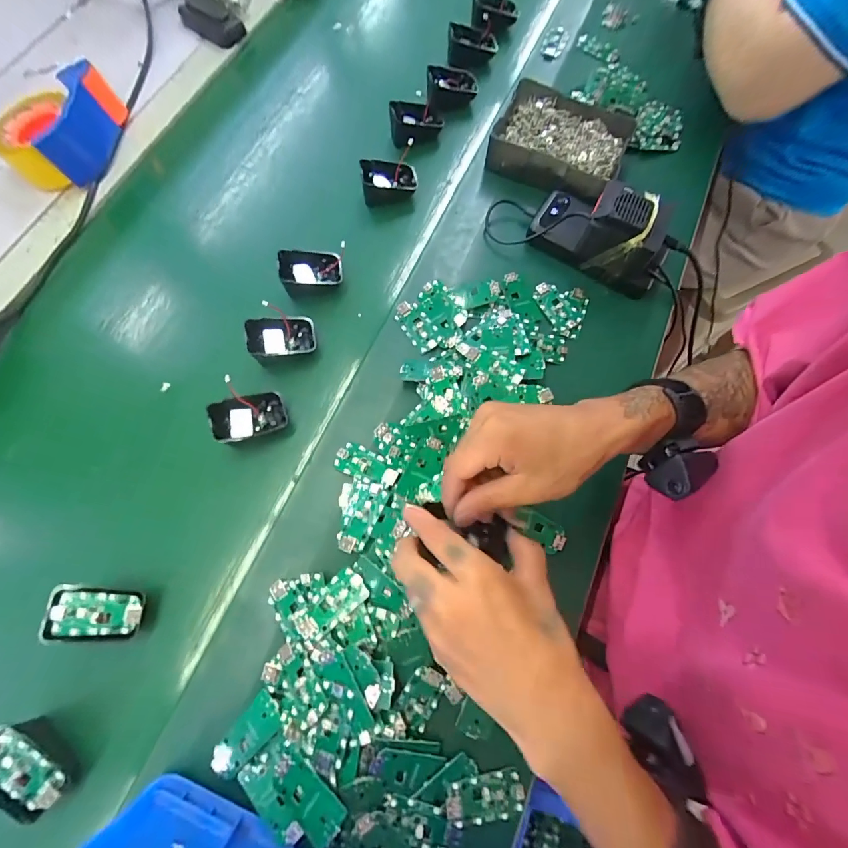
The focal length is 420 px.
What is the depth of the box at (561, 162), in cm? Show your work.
Edge pixels: (497, 121), (619, 168)
Physical size ≈ 16.5 cm
Size in pixels = √((619 - 497)² + (168 - 121)²) = 131 px
Distance from the camera = focal length · physical size / size in pixels = 420 · 16.5 / 131 = 52.9 cm
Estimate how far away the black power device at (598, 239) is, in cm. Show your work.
Edge pixels: (547, 198), (665, 256)
Physical size ≈ 14.6 cm
Size in pixels = √((665 - 547)² + (256 - 198)²) = 131 px
Distance from the camera = focal length · physical size / size in pixels = 420 · 14.6 / 131 = 46.8 cm
